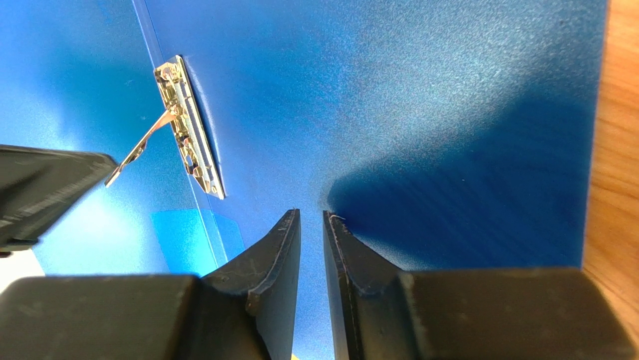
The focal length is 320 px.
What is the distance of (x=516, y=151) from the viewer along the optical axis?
3.30 inches

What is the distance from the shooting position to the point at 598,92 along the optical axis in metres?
0.068

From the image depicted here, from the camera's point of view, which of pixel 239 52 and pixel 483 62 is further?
pixel 239 52

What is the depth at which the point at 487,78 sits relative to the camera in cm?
8.2

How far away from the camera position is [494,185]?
0.298ft

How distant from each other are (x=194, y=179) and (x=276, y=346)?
19.8cm

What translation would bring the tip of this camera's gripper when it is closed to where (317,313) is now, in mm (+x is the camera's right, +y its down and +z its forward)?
(2, 62, 40)

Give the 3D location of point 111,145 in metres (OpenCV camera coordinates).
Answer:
(-0.185, -0.030, 0.290)

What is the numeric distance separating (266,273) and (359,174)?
0.063 metres

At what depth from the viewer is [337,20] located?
109 mm

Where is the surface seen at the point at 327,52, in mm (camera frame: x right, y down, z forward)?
(4, -46, 116)

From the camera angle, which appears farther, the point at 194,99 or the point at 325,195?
the point at 194,99

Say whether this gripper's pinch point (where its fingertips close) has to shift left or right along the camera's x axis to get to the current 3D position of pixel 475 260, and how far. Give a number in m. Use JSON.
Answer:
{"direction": "right", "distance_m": 0.052}

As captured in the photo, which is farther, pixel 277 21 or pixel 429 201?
pixel 277 21

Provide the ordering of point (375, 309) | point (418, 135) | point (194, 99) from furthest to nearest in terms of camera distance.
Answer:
point (194, 99), point (418, 135), point (375, 309)

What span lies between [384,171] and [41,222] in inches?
9.25

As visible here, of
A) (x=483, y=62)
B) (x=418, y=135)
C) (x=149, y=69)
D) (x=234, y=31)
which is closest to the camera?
(x=483, y=62)

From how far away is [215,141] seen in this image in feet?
0.683

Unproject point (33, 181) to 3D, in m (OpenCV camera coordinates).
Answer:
(-0.183, 0.002, 0.207)

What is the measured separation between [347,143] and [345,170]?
0.012 m

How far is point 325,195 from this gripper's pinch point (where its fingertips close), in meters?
0.011

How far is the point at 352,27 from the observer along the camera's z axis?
0.105 m

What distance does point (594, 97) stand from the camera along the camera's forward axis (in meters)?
0.069

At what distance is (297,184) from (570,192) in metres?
0.108

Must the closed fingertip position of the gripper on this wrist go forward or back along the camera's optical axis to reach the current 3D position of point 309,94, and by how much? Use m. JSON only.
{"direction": "back", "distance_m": 0.019}

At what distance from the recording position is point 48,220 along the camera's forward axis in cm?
22.0

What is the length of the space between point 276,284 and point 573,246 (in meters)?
0.076
